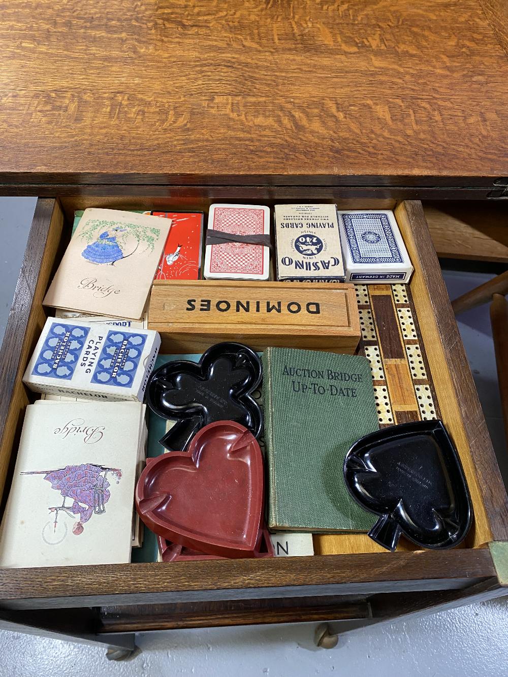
what depth is the black spade-shaped ashtray located at (410, 485) at
(in centimeters) Use a full sentence.
The black spade-shaped ashtray located at (410, 485) appears at a camera distance of 47.6 cm.
Depth reading at the red heart-shaped ashtray located at (207, 493) in centimeters? Use a full sentence.
From the viewpoint of this photo, the red heart-shaped ashtray located at (207, 493) is 45.8 cm away.
For this image, determine the depth of the cream bridge book located at (109, 264). (in centimeters) Use a full sentence.
The distance between the lens and the cream bridge book located at (109, 264) is 56.2 cm.
camera to the 'bachelor playing cards' box located at (92, 361) distance pls
(in centimeters) Use a full sentence.
In camera coordinates, the 'bachelor playing cards' box located at (92, 361) has a depth of 50.3 cm.
The red and white playing card box located at (237, 251) is how far from the camera in centimeters? Use a full sentence.
From the viewpoint of this photo, the red and white playing card box located at (237, 251) is 57.5 cm away.
